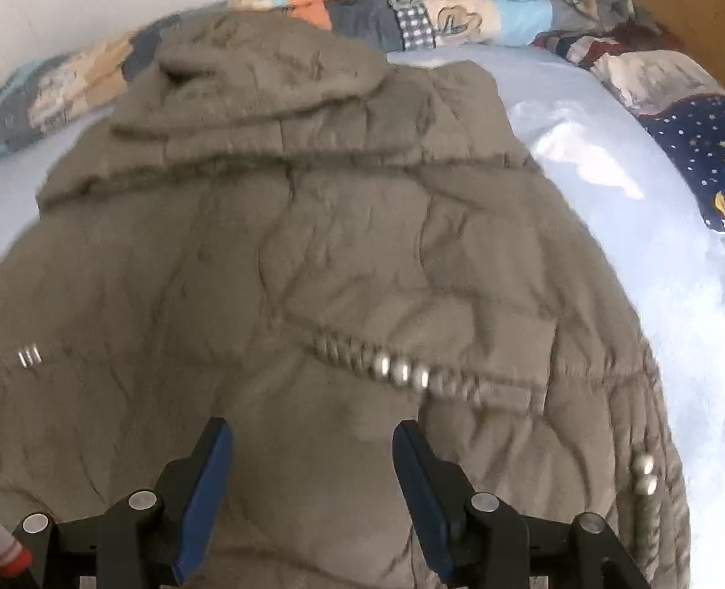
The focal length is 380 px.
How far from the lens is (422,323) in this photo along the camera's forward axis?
181 millimetres

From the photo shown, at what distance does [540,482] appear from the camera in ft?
0.437

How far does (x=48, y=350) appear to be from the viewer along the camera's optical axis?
0.189 m

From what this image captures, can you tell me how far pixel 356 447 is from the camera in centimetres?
15.3

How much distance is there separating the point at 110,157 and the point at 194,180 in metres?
0.095

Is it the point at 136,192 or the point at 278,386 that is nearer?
the point at 278,386

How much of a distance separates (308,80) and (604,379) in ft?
0.978

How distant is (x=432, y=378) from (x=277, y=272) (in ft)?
0.345

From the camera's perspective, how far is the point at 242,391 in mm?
170

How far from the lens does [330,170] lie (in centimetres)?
26.7

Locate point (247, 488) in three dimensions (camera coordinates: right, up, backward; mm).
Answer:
(-49, -85, -145)

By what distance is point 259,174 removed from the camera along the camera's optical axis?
27.6 centimetres

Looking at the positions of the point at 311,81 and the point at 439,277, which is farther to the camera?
the point at 311,81

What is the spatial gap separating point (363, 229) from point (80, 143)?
1.161ft

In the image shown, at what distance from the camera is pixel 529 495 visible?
131 millimetres

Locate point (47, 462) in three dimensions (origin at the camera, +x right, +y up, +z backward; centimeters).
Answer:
(-17.2, -9.0, -13.9)

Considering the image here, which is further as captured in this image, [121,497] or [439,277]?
[439,277]

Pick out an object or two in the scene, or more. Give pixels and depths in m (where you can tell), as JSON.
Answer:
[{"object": "star-print pillow", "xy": [719, 161]}, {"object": "brown padded coat", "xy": [317, 271], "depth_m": 0.208}]
